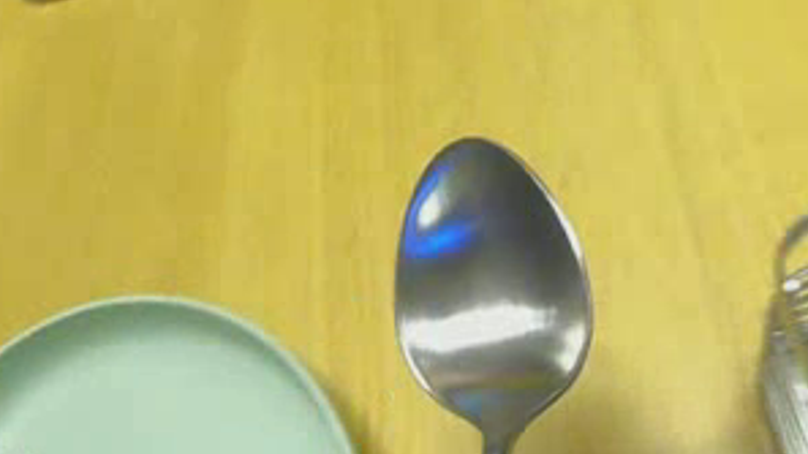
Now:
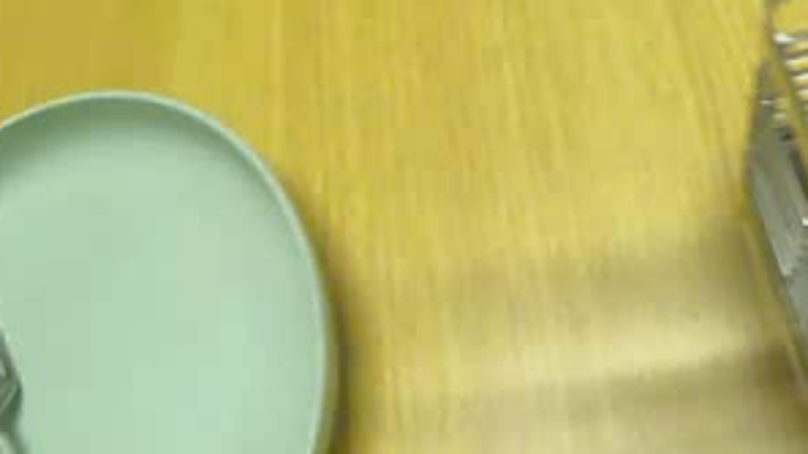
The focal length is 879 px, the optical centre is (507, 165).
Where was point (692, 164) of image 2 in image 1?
[709, 370]
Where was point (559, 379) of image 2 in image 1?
out of view
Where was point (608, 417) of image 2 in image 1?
out of view
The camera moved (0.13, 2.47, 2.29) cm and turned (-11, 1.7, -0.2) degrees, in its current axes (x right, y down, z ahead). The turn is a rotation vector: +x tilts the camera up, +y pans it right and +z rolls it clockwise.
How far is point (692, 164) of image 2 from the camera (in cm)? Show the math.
In image 1: (709, 370)
Lens distortion: too large to triangulate
Depth ≈ 27.6 cm
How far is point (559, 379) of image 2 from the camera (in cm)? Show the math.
In image 1: out of view, so can't triangulate
Depth ≈ 25.2 cm
